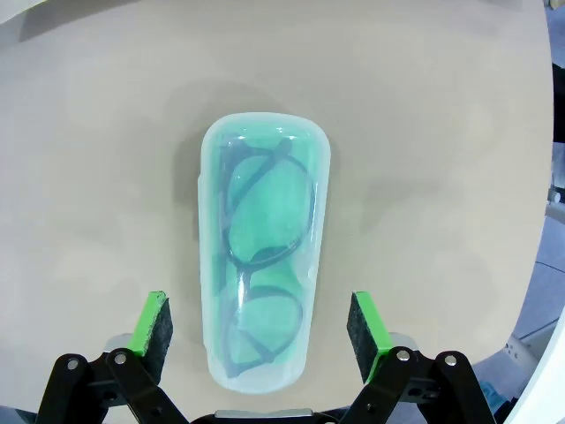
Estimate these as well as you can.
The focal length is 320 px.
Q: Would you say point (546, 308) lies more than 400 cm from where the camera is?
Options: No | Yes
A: No
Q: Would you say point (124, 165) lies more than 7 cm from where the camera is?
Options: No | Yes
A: Yes
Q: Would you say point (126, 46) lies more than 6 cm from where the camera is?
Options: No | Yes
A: Yes
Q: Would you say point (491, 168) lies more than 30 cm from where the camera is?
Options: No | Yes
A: No
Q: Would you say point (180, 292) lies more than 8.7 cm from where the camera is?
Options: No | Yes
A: Yes
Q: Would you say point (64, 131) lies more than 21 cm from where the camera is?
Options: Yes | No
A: No
